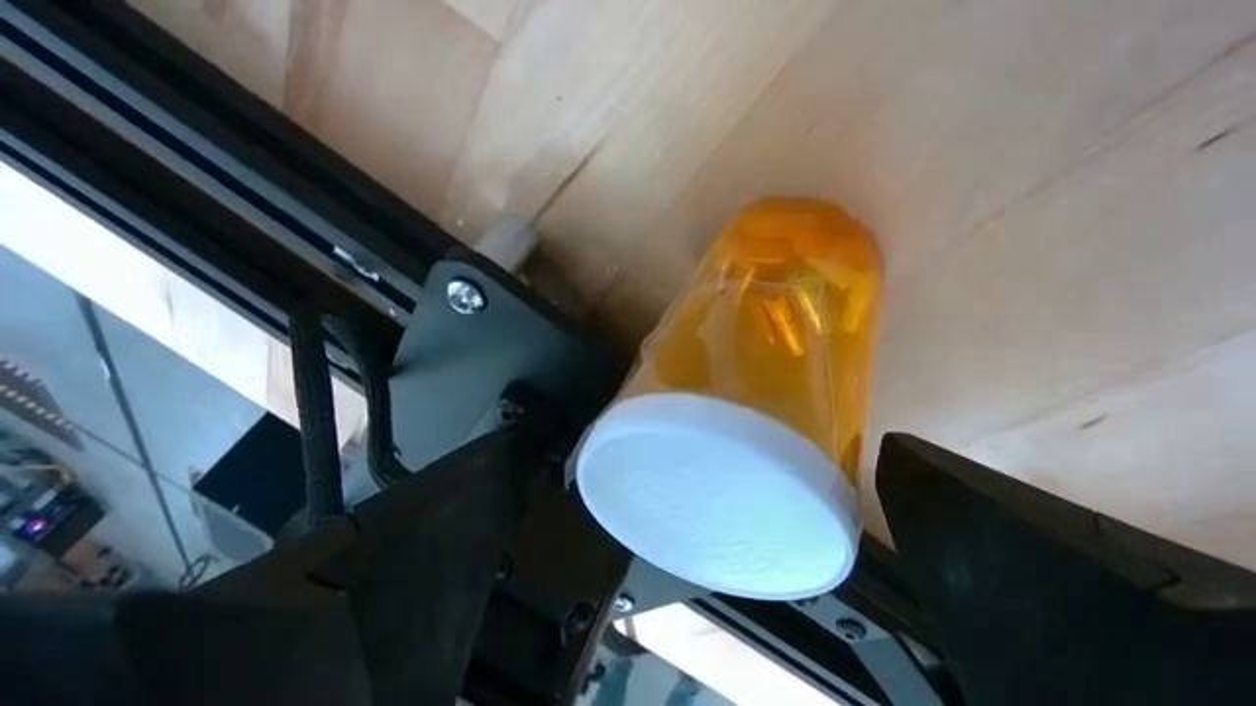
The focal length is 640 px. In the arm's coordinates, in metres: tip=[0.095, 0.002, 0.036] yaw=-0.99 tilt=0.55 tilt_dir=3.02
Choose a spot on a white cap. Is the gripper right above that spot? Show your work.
White cap: pixel (756, 420)
Where the gripper would land: (767, 288)
Offset right in the picture ≈ 0.010 m
Offset up in the picture ≈ 0.024 m (measured in the arm's xy plane; from this camera angle, the point appears below the landing spot)
Picture right, in the arm's axes = (cos(yaw), sin(yaw)) = (cos(-0.99), sin(-0.99)) = (0.549, -0.836)
Picture up, in the arm's axes = (-sin(yaw), cos(yaw)) = (0.836, 0.549)
Move = offset right × picture right + offset up × picture up = 0.010 × (0.549, -0.836) + 0.024 × (0.836, 0.549) = (0.026, 0.005) m
Target = tip + move = (0.095, 0.002) + (0.026, 0.005) = (0.121, 0.007) m
Distance to move = √(0.026² + 0.005²) = 0.026 m
Lined up (within 0.02 m)? 0.026 ≥ 0.02, so no
